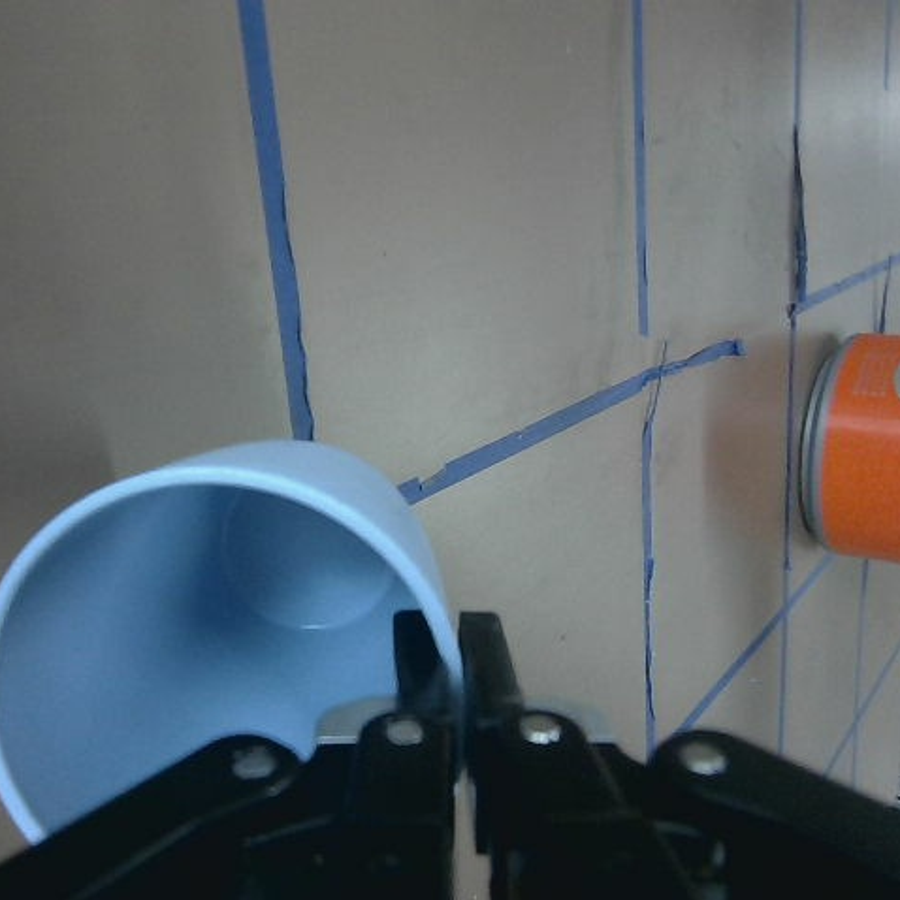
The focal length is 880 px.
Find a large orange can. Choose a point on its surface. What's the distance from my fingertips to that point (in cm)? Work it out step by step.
Where the fingertips would meet: at (449, 662), depth ≈ 15.9 cm
Large orange can: at (887, 428), depth ≈ 63.1 cm
Forward = object depth − fingertip depth = 63.1 − 15.9 = 47.2 cm
Right of the fingertips ≈ 34.9 cm
Down from the fingertips ≈ -5.3 cm
Total distance = √(forward² + right² + down²) = √(47.2² + 34.9² + (-5.3)²) = 58.9 cm
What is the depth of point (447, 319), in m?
0.34
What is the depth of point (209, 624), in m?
0.22
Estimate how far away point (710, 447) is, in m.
0.55
